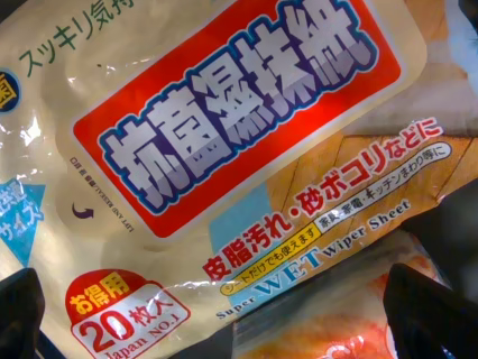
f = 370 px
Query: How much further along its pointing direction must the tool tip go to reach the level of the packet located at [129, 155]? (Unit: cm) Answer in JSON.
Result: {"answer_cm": 2.3}
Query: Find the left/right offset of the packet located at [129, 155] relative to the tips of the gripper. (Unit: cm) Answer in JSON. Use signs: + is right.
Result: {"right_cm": -2.4}
